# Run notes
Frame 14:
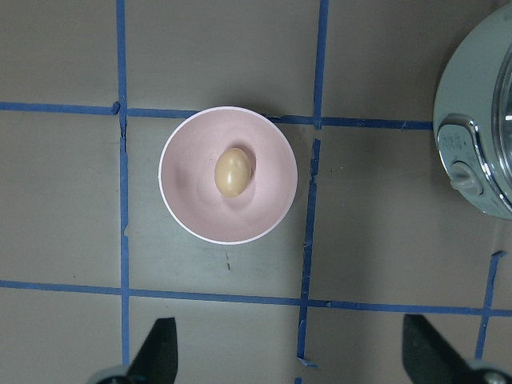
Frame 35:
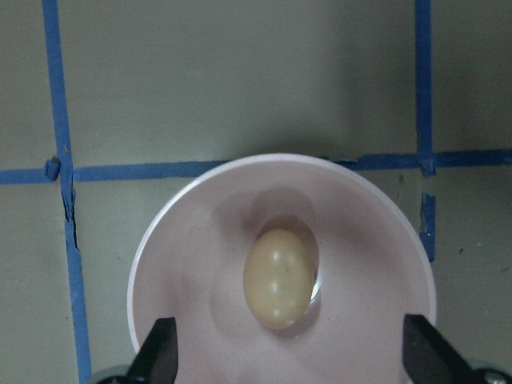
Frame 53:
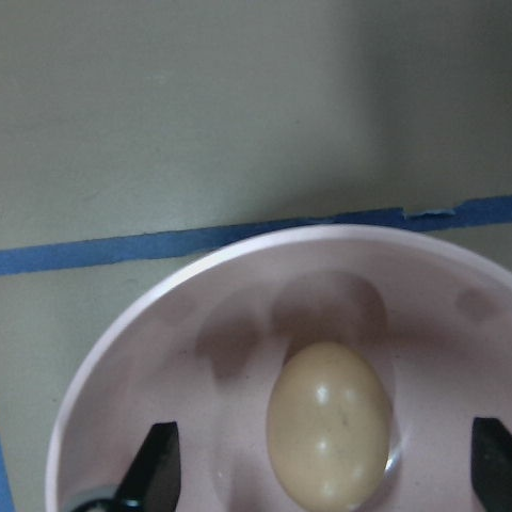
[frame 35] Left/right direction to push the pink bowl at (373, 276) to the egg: left.
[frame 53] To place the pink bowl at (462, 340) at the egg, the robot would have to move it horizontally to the left in the image.
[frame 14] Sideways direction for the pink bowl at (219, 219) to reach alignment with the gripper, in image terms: right.
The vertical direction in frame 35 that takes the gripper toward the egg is up.
